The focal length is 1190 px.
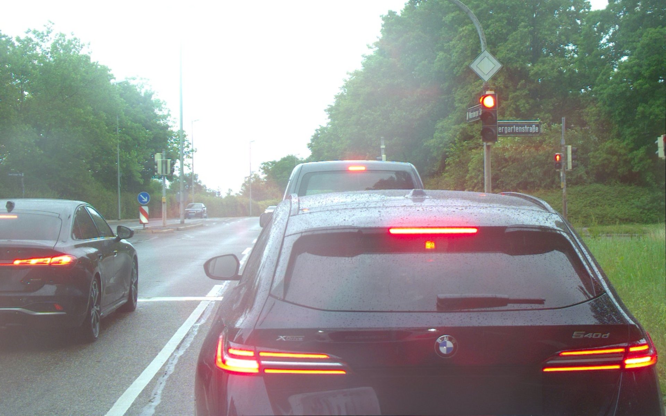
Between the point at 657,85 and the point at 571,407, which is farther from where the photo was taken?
the point at 657,85

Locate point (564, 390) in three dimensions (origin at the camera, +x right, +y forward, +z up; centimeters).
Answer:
(84, 428, -67)

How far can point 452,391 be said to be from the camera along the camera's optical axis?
13.6 feet

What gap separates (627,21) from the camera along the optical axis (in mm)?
51929

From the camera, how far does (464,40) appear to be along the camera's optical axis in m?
61.9

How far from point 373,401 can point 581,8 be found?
58.3m

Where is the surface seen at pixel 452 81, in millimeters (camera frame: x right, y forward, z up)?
(6800, 66652, 6801)

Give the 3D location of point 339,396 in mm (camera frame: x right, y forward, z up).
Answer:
(32, 4222, -679)

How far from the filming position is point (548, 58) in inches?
2432

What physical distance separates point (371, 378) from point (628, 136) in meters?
49.1

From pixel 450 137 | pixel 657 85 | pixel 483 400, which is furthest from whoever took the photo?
pixel 450 137

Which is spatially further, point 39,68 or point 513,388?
point 39,68

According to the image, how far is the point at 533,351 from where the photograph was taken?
419 cm

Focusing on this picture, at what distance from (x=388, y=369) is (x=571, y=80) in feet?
199

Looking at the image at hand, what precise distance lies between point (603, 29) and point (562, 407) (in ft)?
165

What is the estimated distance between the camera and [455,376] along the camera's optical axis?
13.7 feet

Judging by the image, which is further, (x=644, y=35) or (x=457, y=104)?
(x=457, y=104)

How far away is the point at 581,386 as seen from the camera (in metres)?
4.18

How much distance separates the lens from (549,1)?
60.4m

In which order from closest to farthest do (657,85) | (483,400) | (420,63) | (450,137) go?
(483,400) → (657,85) → (450,137) → (420,63)

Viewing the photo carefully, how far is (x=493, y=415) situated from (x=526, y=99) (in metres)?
54.3

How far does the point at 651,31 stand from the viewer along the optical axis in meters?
49.7

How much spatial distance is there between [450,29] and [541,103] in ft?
34.4
